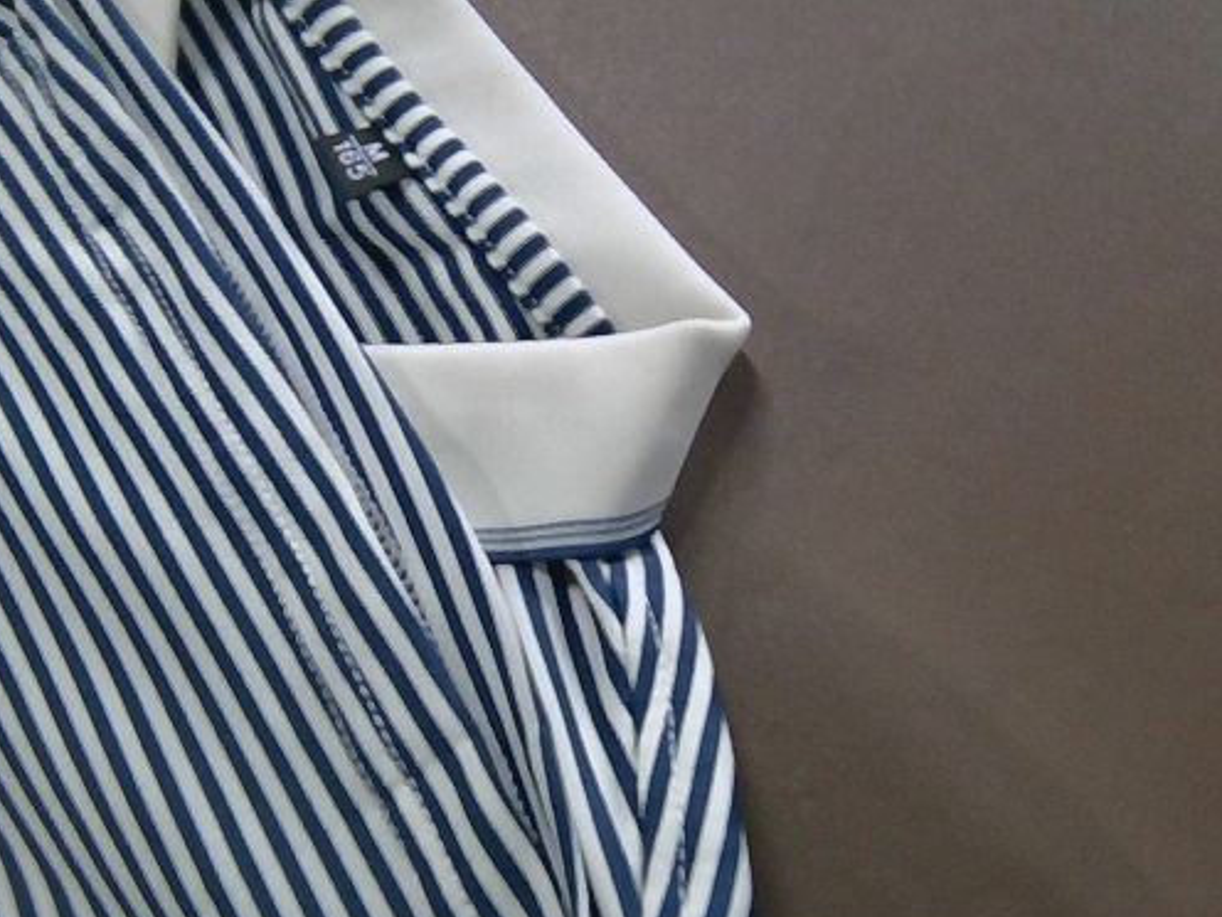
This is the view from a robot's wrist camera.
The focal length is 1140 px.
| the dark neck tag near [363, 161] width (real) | 1.4cm |
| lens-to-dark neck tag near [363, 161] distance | 22.2cm |
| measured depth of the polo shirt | 20.0cm |
